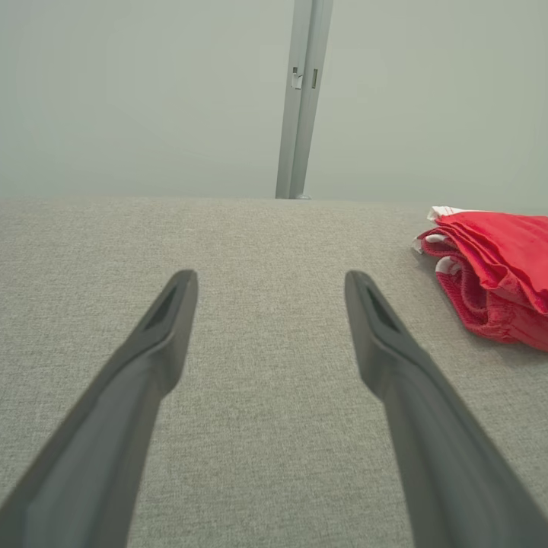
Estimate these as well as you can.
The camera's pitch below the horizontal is 37 deg.
